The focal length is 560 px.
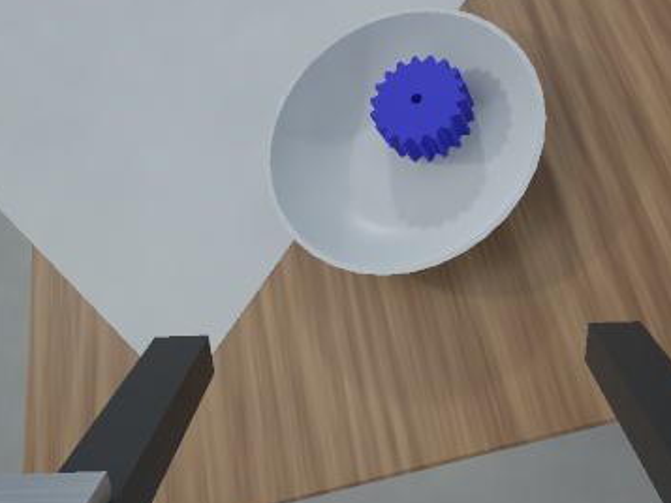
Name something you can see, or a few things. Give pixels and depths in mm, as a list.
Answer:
- bowl (382, 188): 300 mm
- gear (423, 107): 273 mm

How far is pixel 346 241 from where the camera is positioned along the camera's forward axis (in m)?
0.29

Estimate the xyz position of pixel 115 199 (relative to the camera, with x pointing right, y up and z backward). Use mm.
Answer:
(-139, 35, -386)

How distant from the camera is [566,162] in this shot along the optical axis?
264 millimetres

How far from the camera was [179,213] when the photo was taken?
36.0 centimetres

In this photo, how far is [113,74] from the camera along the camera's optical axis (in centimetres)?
42.3

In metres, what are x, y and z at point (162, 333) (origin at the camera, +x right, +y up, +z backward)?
(-0.095, -0.045, -0.341)

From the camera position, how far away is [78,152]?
0.41m

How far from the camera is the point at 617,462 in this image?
0.89 m

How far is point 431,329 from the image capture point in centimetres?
27.3

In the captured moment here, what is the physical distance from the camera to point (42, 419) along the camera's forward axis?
36.1 cm
